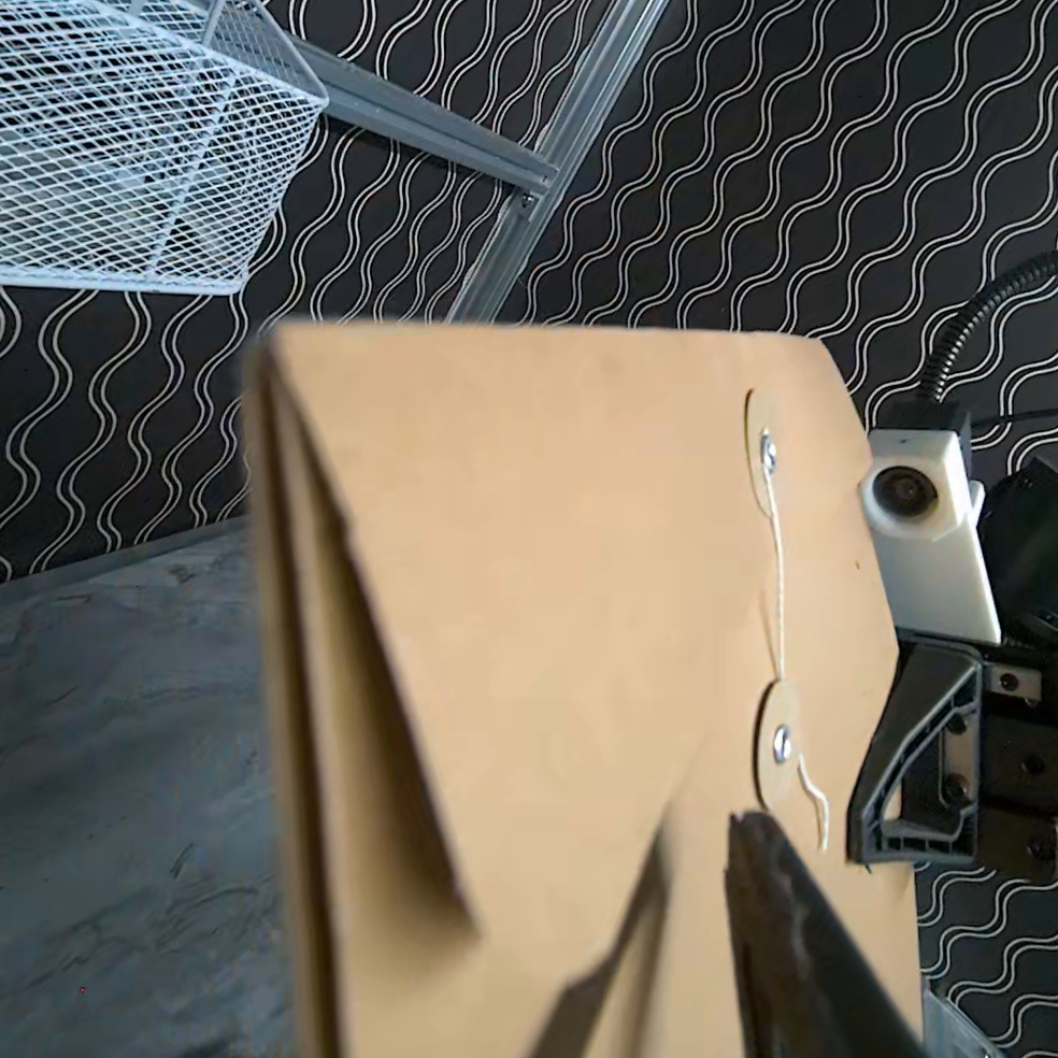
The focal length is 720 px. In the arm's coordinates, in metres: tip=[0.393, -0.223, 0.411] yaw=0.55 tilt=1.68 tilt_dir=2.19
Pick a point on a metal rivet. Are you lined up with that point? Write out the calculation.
Metal rivet: at (767, 448)
Where the gripper would land if lowered vertically: (622, 856)
Offset right in the image ≈ 0.019 m
Offset up in the image ≈ 0.090 m
Image right, in the arm's axes = (cos(yaw), sin(yaw)) = (cos(0.55), sin(0.55)) = (0.853, 0.523)
Image up, in the arm's axes = (-sin(yaw), cos(yaw)) = (-0.523, 0.853)
Move = offset right · image right + offset up · image up = 0.019 · (0.853, 0.523) + 0.090 · (-0.523, 0.853) = (-0.031, 0.087) m
New position = tip + move = (0.393, -0.223) + (-0.031, 0.087) = (0.362, -0.136) m
Distance to move = √((-0.031)² + 0.087²) = 0.092 m
Lined up (within 0.02 m)? 0.092 ≥ 0.02, so no
